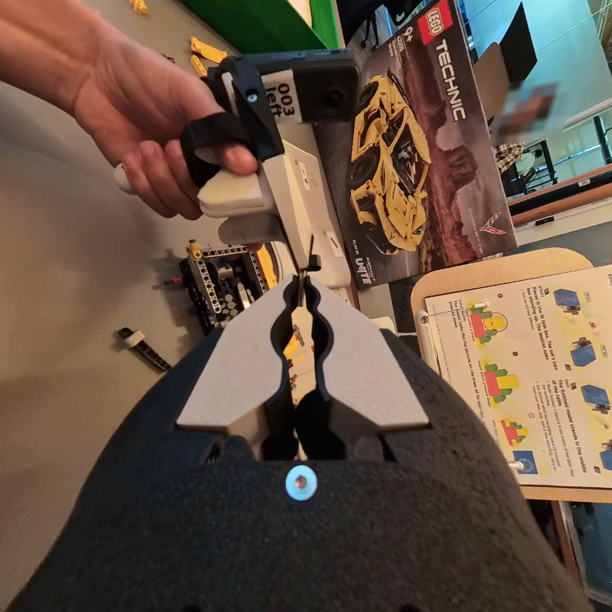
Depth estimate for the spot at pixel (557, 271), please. 364 mm.
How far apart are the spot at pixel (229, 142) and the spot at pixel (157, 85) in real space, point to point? 67 mm.
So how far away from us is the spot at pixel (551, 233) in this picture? 2716 mm.
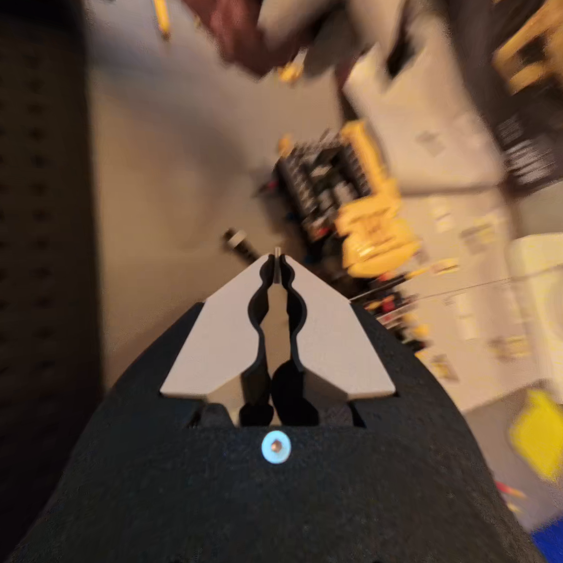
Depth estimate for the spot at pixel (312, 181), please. 232 mm.
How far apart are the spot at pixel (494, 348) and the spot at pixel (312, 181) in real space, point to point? 297 mm.
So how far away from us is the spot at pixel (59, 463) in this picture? 155 mm.
